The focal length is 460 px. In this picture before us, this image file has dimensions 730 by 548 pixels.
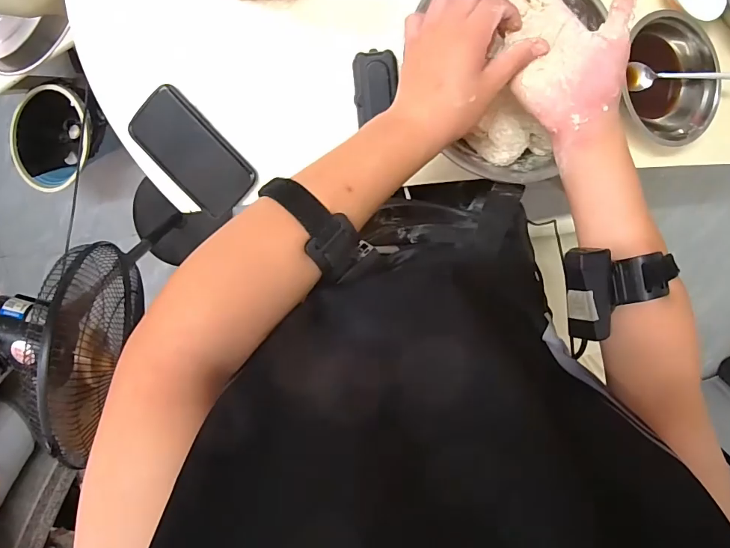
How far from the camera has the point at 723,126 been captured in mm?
530

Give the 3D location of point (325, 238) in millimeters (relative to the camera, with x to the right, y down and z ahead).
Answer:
(-25, -22, 290)

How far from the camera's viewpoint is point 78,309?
641 millimetres

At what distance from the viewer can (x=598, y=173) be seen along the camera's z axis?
318 mm

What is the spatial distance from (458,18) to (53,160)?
3.796 feet

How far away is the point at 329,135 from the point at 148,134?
217 millimetres

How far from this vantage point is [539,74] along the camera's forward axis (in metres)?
0.33

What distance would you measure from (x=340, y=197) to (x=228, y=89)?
282 mm

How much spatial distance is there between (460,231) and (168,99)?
36.4 centimetres

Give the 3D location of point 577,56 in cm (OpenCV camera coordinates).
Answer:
(16.7, -17.3, 30.8)

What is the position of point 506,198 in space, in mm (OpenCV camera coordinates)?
(143, -76, 446)

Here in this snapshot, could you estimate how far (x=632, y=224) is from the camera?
1.012 feet

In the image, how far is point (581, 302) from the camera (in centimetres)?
30.8

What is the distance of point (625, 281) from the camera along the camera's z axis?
1.031ft

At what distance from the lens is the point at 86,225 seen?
3.940ft

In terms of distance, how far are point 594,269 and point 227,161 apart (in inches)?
15.93

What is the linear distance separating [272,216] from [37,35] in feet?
2.92

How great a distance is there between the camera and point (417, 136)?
12.70 inches
